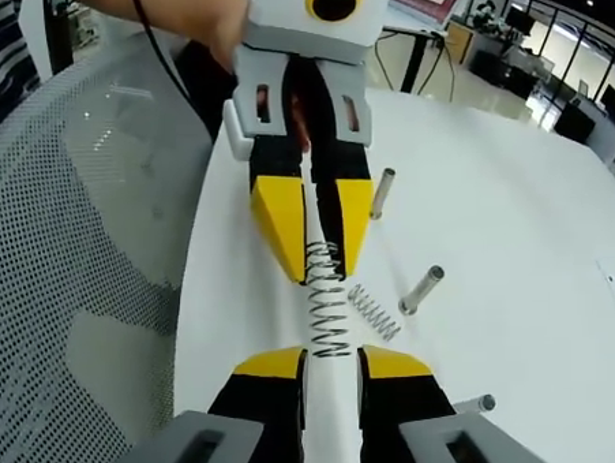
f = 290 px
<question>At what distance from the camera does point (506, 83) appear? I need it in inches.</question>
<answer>137.5in</answer>
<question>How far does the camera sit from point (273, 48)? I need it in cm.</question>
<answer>14.1cm</answer>
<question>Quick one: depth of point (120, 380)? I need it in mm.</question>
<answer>163mm</answer>
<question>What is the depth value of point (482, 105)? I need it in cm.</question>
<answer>278.8cm</answer>
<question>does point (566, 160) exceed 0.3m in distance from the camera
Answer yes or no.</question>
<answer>Yes</answer>
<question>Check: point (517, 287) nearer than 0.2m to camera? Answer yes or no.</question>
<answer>No</answer>
